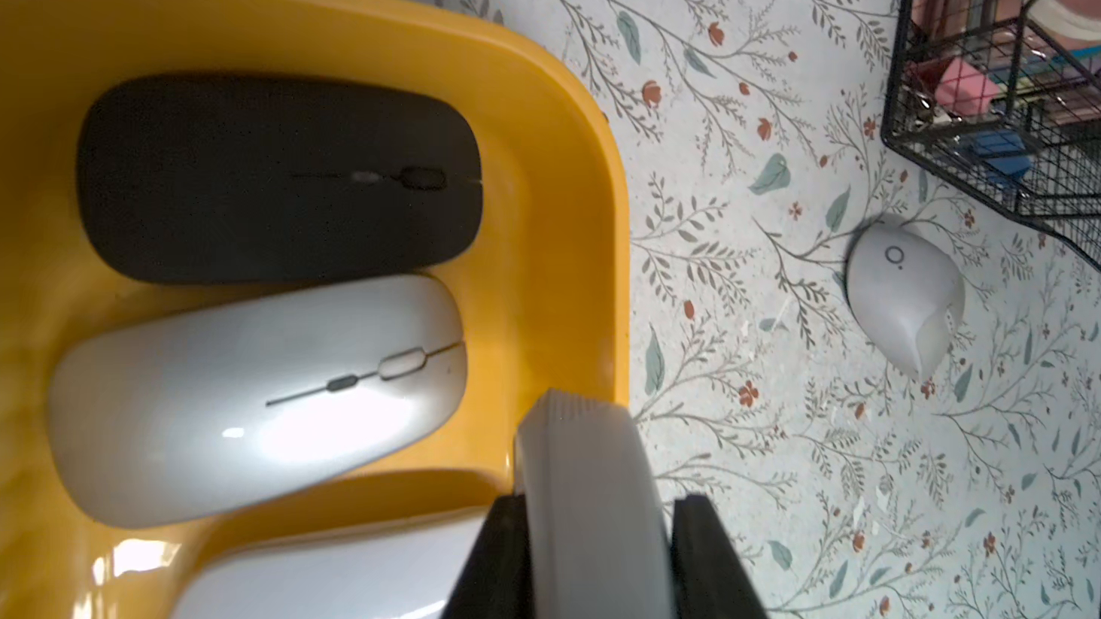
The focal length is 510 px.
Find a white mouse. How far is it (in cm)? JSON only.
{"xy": [905, 281], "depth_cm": 30.1}
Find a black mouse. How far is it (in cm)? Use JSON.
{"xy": [238, 177], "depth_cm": 14.4}
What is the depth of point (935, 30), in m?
0.329
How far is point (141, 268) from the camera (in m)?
0.139
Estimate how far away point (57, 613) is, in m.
0.140
